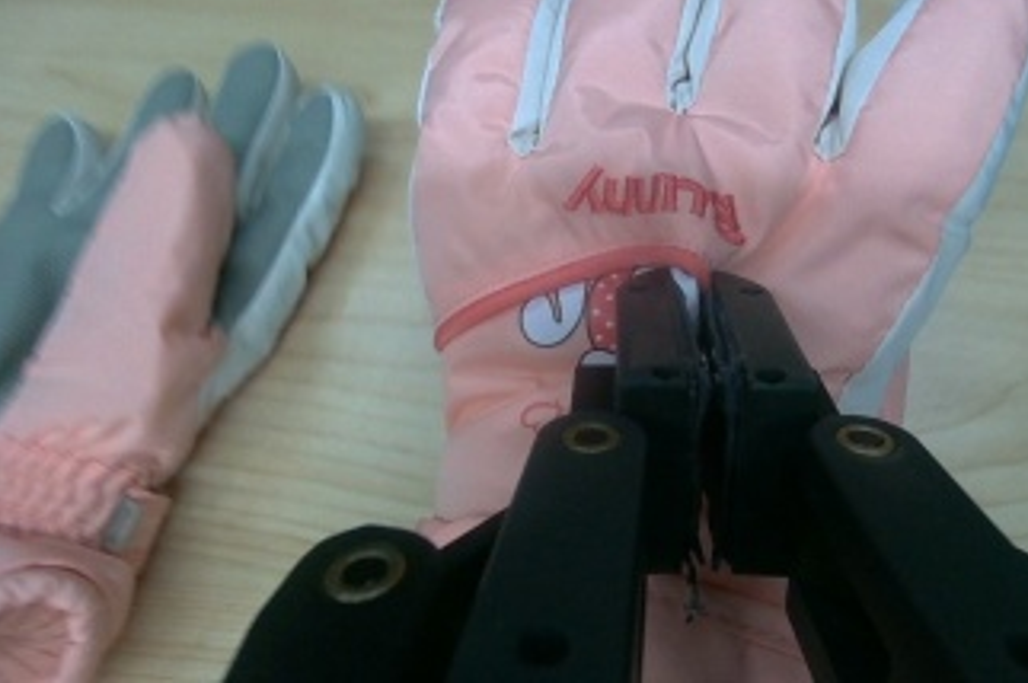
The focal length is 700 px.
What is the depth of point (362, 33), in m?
0.290
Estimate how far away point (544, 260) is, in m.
0.125
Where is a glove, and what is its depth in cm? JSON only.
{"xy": [668, 126], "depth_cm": 13.0}
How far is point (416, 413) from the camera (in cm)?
21.6
